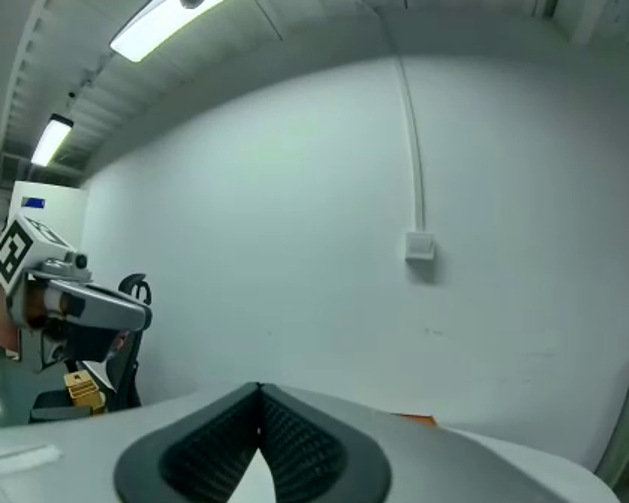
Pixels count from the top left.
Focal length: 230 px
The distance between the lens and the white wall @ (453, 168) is 76.5 cm.
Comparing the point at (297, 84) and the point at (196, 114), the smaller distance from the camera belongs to the point at (297, 84).
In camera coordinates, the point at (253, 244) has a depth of 95.5 cm.
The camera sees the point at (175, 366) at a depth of 99.4 cm.
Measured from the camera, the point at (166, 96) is 141.3 cm away.
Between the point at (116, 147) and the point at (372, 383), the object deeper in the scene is the point at (116, 147).
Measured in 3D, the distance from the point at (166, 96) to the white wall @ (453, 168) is 200.8 cm.
